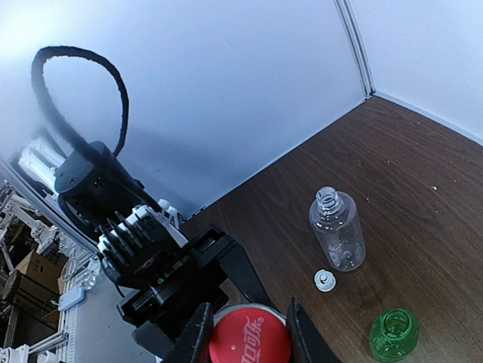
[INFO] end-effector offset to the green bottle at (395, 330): right 5.4 inches, down 4.5 inches, forward 1.9 inches
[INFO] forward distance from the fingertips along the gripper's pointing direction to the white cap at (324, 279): 8.7 inches
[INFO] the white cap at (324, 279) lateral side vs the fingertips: right
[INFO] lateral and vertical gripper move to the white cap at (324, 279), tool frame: right 5.0 inches, down 8.3 inches
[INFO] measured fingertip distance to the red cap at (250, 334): 0.6 inches
